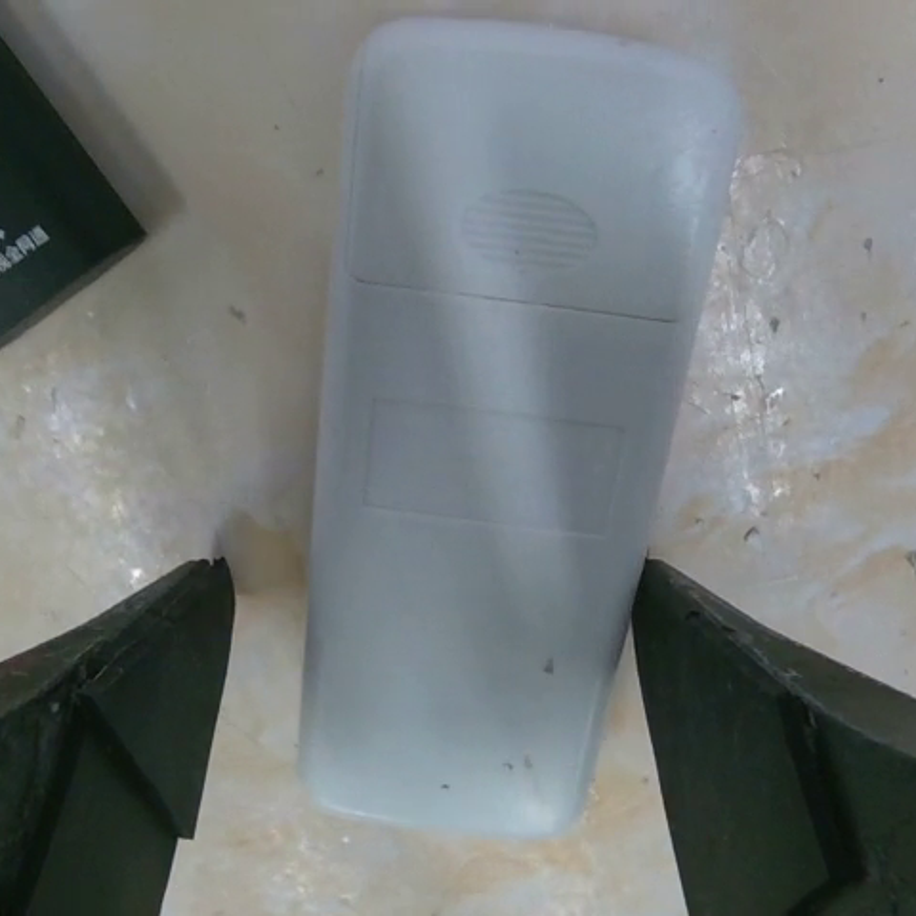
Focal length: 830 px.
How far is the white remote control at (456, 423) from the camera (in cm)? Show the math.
Real size ≈ 5.3 cm
Edges: (322, 409), (669, 447)
Size in the image = √((669 − 322)² + (447 − 409)²) = 349 px
Depth = focal length × real size ÷ size in the image = 830 × 5.3 ÷ 349 = 12.6 cm
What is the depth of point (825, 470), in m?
0.143
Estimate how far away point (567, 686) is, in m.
0.139
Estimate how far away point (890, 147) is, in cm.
12.5
